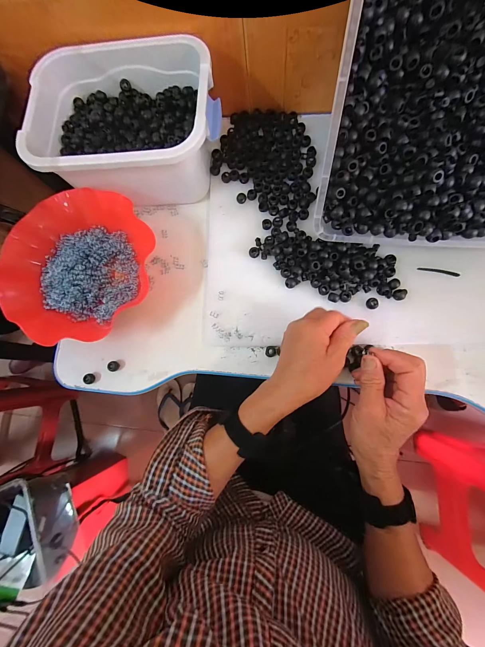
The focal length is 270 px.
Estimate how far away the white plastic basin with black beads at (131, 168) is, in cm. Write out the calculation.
Edge pixels: (16, 134), (220, 134)
Actual size: about 30.1 cm
Size in pixels = 220 - 16 = 204 px
Depth = focal length * actual size / size in pixels = 270 * 30.1 / 204 = 39.8 cm
